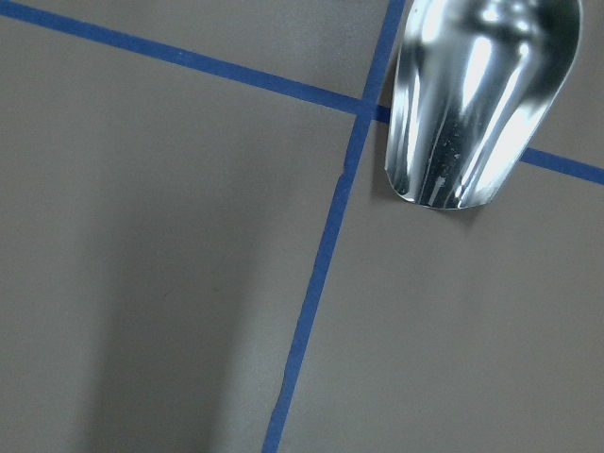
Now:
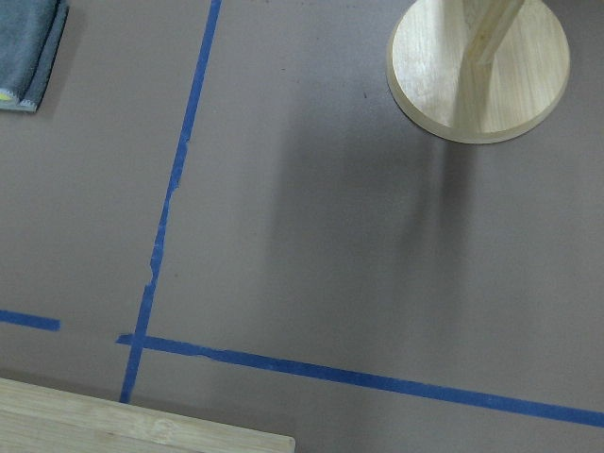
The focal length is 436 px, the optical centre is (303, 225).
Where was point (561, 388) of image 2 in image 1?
[261, 50]
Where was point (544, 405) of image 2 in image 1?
[238, 67]
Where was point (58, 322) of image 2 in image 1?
out of view
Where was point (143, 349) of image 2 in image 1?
out of view
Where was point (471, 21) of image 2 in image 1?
out of view
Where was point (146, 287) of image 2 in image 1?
out of view
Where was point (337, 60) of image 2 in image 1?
out of view
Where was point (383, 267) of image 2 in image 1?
out of view
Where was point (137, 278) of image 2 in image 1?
out of view
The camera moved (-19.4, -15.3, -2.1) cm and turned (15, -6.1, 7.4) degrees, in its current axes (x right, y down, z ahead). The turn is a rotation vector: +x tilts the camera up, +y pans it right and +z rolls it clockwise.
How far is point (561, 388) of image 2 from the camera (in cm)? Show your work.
Same point in image 1: (261, 50)
Lens distortion: small
With the camera's turn undone = (261, 50) rotated by (-15, 6.1, -7.4) degrees = (295, 176)
Parallax in x = 295 - 561 = -266 px
Pixels from centre = 295 - 303 = -8 px
Depth = (focal length · move right - pixels from centre · move ahead) / parallax = (436 · (-19.4) - (-8) · (-2.1)) / (-266) = (-8458.4 - 16.8) / (-266) = -8475.2 / (-266) = 31.9 cm
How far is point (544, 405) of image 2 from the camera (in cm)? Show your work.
Same point in image 1: (238, 67)
Lens distortion: small
With the camera's turn undone = (238, 67) rotated by (-15, 6.1, -7.4) degrees = (276, 194)
Parallax in x = 276 - 544 = -268 px
Pixels from centre = 276 - 303 = -27 px
Depth = (focal length · move right - pixels from centre · move ahead) / parallax = (436 · (-19.4) - (-27) · (-2.1)) / (-268) = (-8458.4 - 56.7) / (-268) = -8515.1 / (-268) = 31.8 cm
